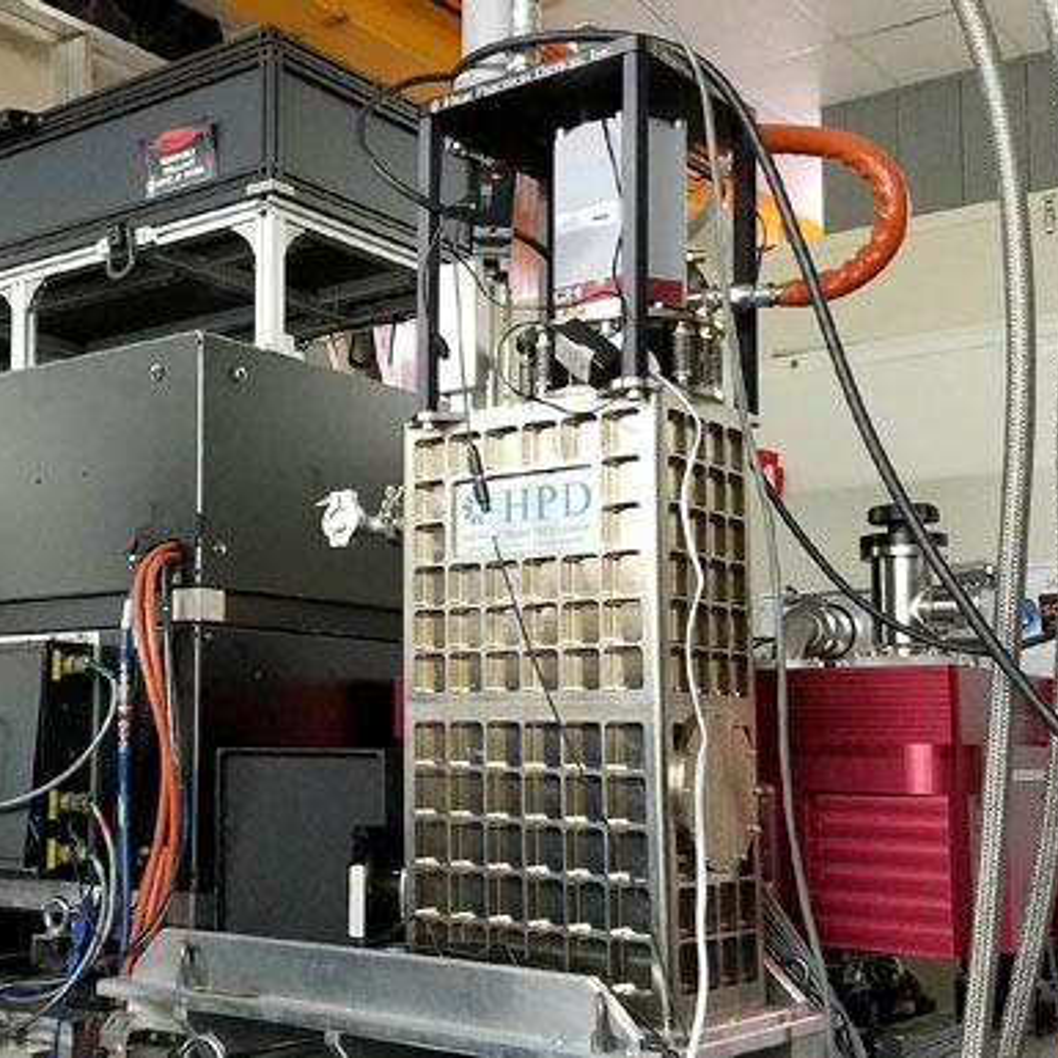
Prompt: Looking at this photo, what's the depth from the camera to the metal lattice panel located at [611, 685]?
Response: 248.6 cm

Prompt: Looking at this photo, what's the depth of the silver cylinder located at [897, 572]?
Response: 304.9 cm

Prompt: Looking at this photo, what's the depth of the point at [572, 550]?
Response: 252.5 cm

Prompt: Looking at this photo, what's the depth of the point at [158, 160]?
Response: 342.5 cm

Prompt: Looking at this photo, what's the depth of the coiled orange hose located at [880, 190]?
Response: 280.2 cm

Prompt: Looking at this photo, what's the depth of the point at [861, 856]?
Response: 259.3 cm

